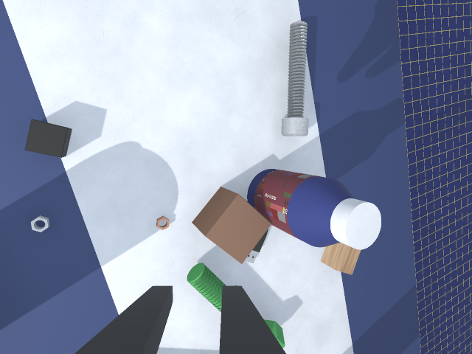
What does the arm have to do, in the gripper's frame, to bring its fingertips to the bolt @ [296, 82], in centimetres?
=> right by 7.2 cm, up by 10.3 cm, forward by 17.0 cm
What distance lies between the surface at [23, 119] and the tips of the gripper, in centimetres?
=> approximately 18.1 cm
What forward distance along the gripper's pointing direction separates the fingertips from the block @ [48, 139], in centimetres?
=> approximately 9.6 cm
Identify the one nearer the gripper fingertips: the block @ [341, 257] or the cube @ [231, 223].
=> the cube
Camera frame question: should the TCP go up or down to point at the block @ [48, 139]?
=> up
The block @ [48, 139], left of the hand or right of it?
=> left
